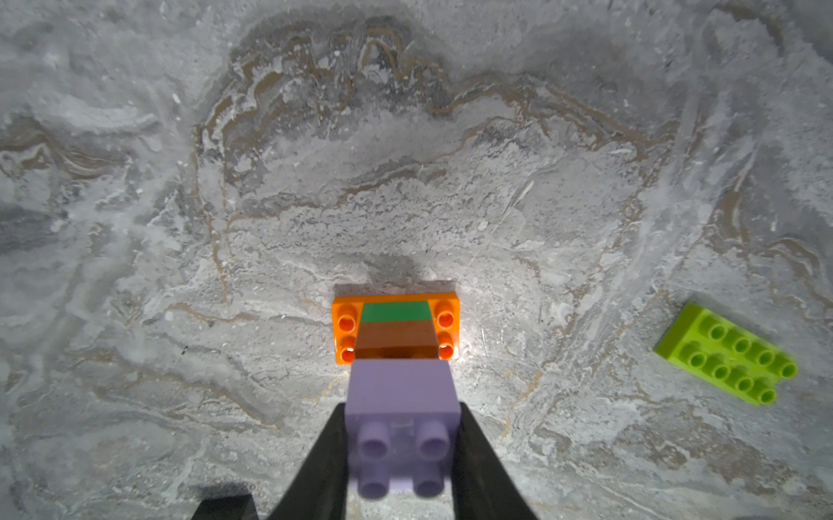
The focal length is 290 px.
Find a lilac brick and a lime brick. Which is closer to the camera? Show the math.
Lilac brick: pixel (402, 392), depth ≈ 8.2 cm
Lime brick: pixel (725, 360), depth ≈ 15.5 cm
Comparison: 8.2 < 15.5
Closer to the camera: lilac brick
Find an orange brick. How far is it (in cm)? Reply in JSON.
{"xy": [346, 325], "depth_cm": 14.3}
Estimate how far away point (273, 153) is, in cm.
13.6
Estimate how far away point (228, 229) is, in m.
0.14
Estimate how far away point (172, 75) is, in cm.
12.8
